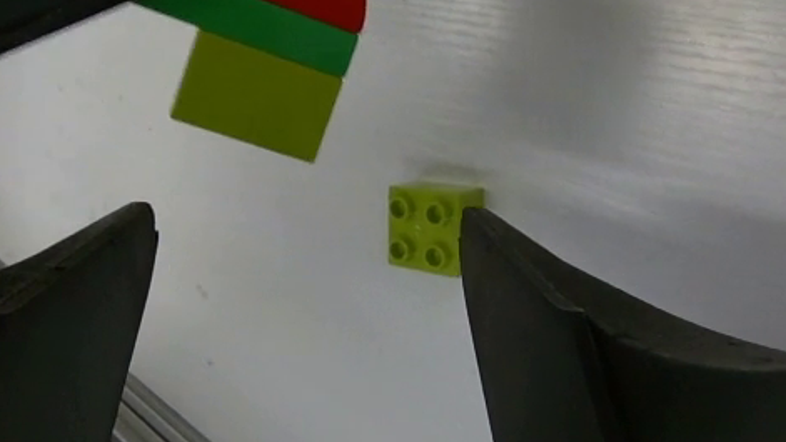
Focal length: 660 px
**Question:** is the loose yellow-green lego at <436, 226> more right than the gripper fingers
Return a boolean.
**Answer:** true

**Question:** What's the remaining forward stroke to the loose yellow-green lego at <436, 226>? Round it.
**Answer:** 2 inches

